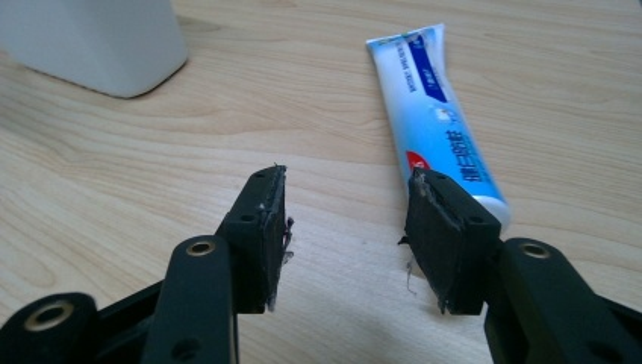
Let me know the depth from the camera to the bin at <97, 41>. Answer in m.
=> 0.195
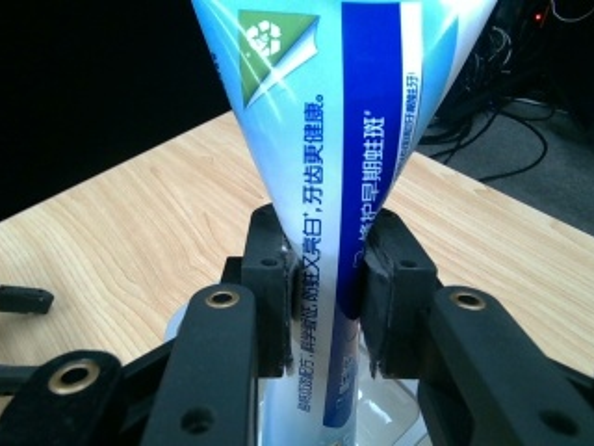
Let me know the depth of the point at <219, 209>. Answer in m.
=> 0.421
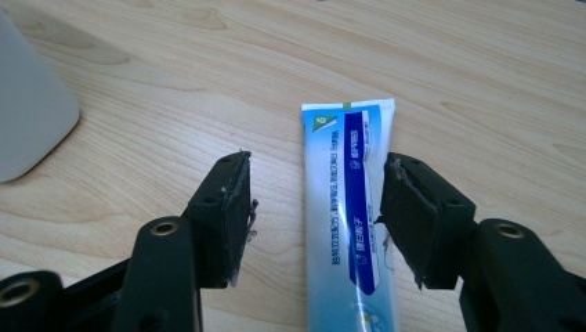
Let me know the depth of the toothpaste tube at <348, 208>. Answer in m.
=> 0.140
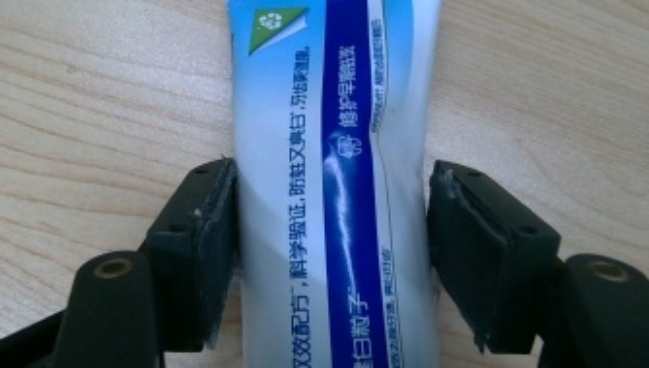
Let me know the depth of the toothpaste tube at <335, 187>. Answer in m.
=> 0.085
